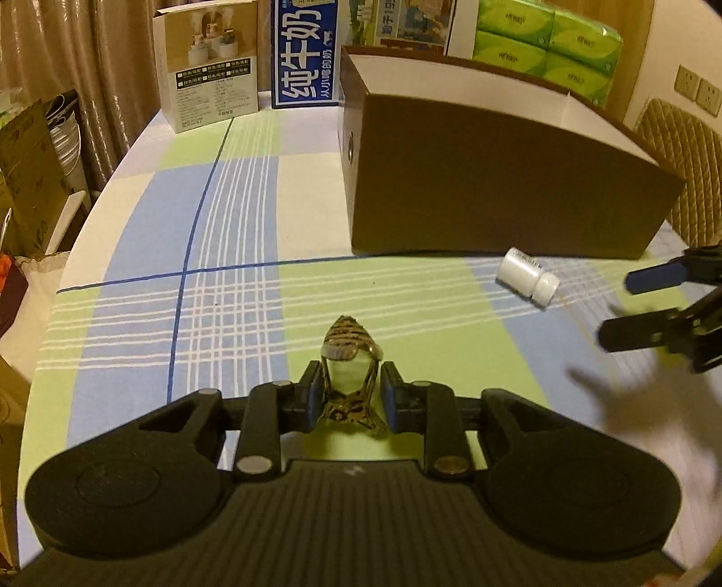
The spot at pixel [291, 26] sits 36.0 cm from the camera.
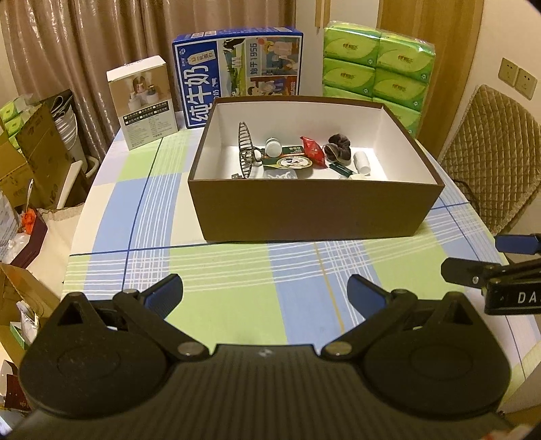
The spot at pixel [70, 270] sits 32.0 cm from the camera.
